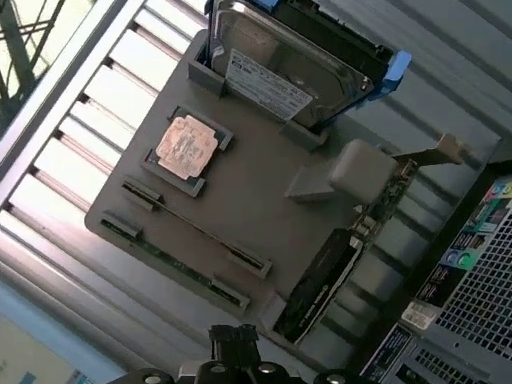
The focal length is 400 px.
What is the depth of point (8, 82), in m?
1.144
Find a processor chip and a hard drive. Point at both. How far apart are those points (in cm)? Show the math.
Processor chip: pixel (187, 145), depth ≈ 33.5 cm
Hard drive: pixel (290, 59), depth ≈ 22.4 cm
Gap across the image ≈ 7.2 cm
Depth gap = 33.5 − 22.4 = 11.1 cm
Distance = √(gap across the image² + depth gap²) = √(7.2² + 11.1²) = 13.2 cm
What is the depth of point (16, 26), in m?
1.143
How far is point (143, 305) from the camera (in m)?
0.352
